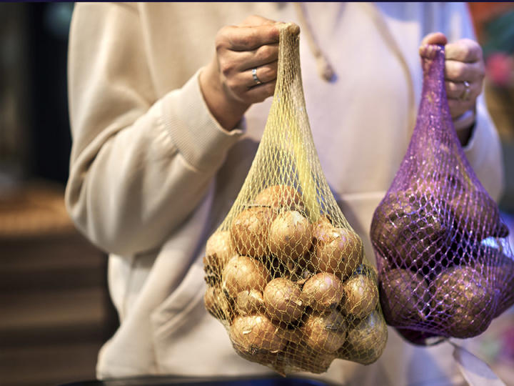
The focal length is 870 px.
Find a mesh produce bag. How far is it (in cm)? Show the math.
Position in the image: (293, 250)
Edges: (281, 24), (304, 370)
Apparent size = √((304 − 281)² + (370 − 24)²) = 347 px
Physical size ≈ 36.9 cm
Depth = focal length × physical size / apparent size = 870 × 36.9 / 347 = 92.5 cm
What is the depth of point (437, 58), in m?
1.00
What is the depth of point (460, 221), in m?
0.98
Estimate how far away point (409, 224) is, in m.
0.95
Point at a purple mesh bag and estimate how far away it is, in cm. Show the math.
Position in the image: (441, 232)
Edges: (426, 50), (450, 335)
Apparent size = √((450 − 426)² + (335 − 50)²) = 286 px
Physical size ≈ 32.1 cm
Depth = focal length × physical size / apparent size = 870 × 32.1 / 286 = 97.6 cm
